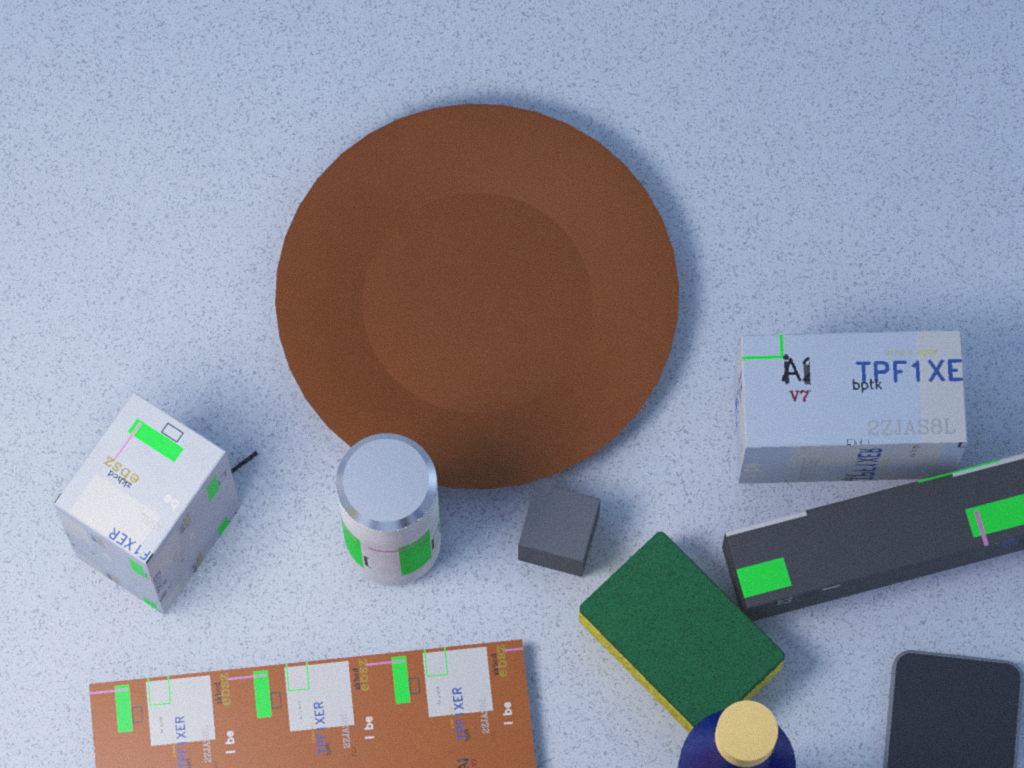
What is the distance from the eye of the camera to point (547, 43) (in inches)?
93.71

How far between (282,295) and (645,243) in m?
0.206

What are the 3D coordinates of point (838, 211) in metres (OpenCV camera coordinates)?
(0.185, -0.098, 2.352)

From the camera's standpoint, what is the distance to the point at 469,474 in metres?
2.292

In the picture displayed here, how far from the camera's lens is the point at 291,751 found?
2.254 meters

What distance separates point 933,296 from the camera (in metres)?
2.338

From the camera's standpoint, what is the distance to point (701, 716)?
88.23 inches

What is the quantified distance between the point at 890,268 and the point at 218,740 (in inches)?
18.22

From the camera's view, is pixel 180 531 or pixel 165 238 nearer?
pixel 180 531

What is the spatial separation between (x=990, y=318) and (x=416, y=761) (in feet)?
1.346

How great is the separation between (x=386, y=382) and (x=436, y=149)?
0.453ft

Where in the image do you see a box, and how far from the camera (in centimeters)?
(148, 503), 218.0 centimeters

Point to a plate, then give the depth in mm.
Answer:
(478,293), 2335 mm

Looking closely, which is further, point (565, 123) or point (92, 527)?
point (565, 123)

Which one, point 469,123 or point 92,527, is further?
point 469,123

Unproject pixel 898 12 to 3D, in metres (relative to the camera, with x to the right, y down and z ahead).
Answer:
(0.222, -0.214, 2.385)

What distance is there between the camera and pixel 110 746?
2.255 meters

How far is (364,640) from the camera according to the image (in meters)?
2.284

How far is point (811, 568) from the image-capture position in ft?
7.400
